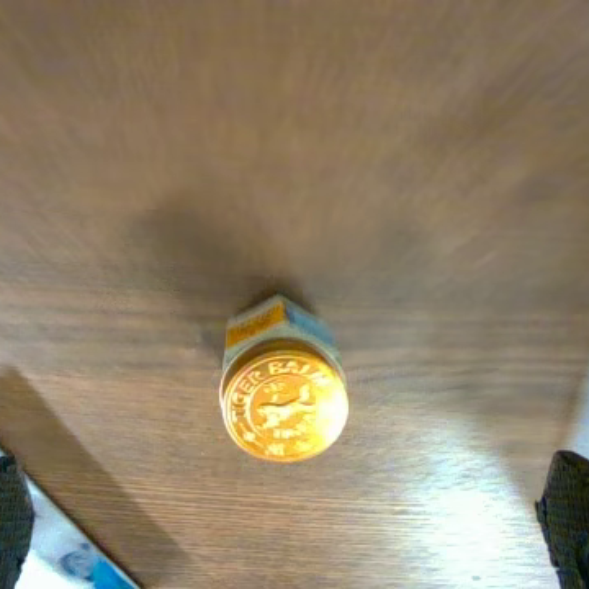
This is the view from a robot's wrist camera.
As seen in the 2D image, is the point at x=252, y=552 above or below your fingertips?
below
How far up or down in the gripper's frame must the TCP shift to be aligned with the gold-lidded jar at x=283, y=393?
down by 1.2 in
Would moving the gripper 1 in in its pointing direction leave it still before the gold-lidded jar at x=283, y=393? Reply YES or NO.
YES
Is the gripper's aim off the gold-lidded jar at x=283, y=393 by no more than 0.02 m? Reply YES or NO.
NO
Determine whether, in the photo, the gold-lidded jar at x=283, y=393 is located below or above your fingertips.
above
